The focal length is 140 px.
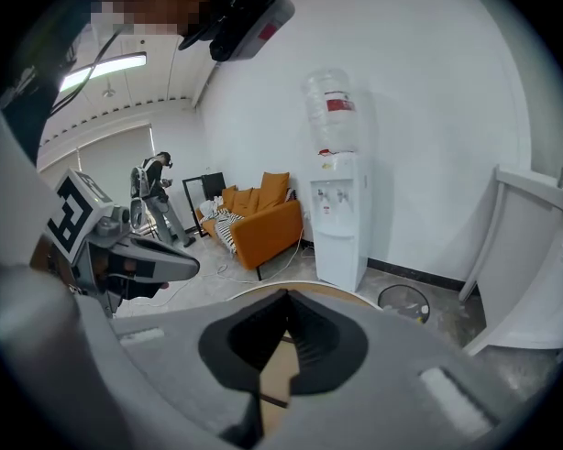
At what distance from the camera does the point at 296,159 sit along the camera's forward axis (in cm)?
111.6

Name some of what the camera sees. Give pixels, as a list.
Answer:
- round bin (403, 304)
- wooden tabletop (274, 367)
- white basin stand (528, 257)

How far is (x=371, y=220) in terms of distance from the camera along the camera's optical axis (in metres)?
0.811

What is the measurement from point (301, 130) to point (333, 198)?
26.67 inches

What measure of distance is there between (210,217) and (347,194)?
195.8 centimetres

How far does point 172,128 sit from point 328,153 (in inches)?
131.18

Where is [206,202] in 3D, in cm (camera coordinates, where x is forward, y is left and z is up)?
(217.3, 127.1, 38.2)

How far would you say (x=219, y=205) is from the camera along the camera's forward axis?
2172 mm

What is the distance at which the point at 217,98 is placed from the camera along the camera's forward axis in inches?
63.72

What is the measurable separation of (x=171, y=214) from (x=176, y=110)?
2.316 m

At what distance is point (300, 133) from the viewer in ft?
3.212

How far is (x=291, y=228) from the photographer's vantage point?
4.175ft

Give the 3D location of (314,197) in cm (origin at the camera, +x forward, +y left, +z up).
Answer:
(76.4, -19.1, 15.7)

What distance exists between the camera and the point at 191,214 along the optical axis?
8.793ft

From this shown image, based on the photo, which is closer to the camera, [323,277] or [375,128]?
[375,128]

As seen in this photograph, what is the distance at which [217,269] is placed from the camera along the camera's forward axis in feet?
4.617

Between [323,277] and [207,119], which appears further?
[207,119]

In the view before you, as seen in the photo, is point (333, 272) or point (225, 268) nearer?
point (333, 272)
